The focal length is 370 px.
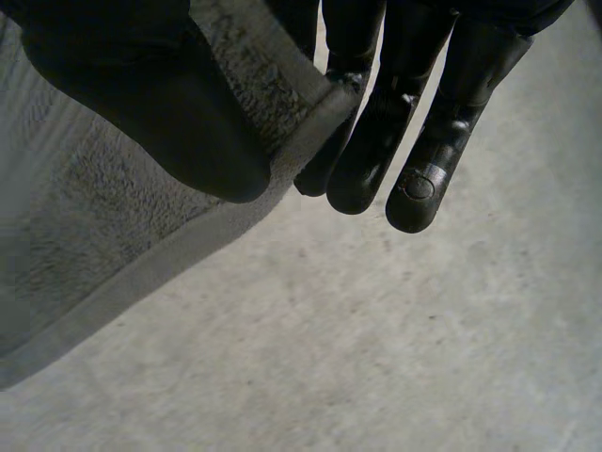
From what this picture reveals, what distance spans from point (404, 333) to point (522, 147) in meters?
0.52

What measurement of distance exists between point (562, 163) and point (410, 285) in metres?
0.55

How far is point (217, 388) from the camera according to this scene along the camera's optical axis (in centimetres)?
56.2

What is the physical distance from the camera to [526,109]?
2.829 feet

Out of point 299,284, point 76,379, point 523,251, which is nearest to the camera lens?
point 76,379

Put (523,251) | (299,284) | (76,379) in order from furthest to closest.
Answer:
(523,251) > (299,284) > (76,379)

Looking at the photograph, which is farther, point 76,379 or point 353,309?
point 353,309

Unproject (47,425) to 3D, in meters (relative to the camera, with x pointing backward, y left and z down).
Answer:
(-0.477, 0.325, 0.263)

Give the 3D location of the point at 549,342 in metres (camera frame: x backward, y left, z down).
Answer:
(-0.854, -0.587, 0.278)

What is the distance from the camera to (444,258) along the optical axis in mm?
751

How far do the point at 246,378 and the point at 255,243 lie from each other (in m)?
0.21

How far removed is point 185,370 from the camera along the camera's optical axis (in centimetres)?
54.7

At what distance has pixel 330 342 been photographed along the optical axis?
0.64 metres

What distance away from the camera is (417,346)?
71.1cm

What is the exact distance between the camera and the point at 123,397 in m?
0.51

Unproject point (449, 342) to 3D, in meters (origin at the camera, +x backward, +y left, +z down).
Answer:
(-0.740, -0.304, 0.240)

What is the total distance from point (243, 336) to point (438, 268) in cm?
41.2

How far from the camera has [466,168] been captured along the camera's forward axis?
784 millimetres

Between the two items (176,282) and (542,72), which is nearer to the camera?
(176,282)

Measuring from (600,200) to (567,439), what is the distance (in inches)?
23.41

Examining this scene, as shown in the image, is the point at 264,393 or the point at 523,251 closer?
the point at 264,393

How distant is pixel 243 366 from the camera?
58.0cm

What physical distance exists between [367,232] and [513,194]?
395 mm
